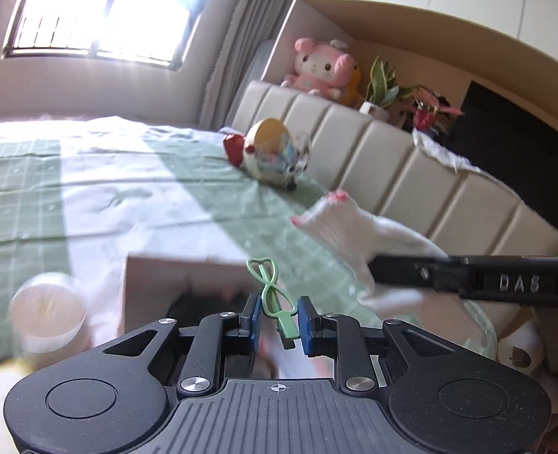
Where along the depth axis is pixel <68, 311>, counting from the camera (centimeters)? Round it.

roughly 16 cm

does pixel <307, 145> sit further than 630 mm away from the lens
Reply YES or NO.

YES

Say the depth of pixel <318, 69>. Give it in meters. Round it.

roughly 1.26 m

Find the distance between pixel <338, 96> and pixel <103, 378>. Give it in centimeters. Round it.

roughly 146 cm

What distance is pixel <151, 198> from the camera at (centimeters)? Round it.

roughly 55 cm

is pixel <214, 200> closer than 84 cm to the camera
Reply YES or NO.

YES

